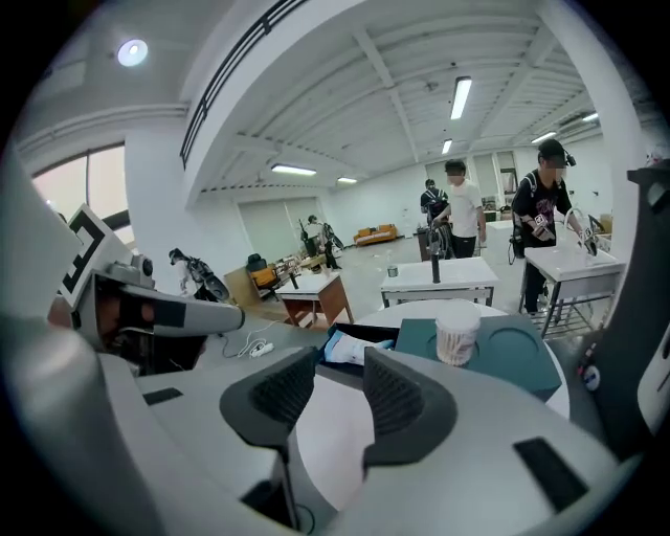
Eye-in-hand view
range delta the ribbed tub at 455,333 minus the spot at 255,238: -3.9 meters
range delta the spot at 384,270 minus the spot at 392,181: -1.8 meters
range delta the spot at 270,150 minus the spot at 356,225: -4.2 meters
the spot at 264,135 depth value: 1.9 meters
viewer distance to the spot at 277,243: 4.7 meters
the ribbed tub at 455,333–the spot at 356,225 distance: 6.6 meters
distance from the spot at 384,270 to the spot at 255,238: 3.5 meters
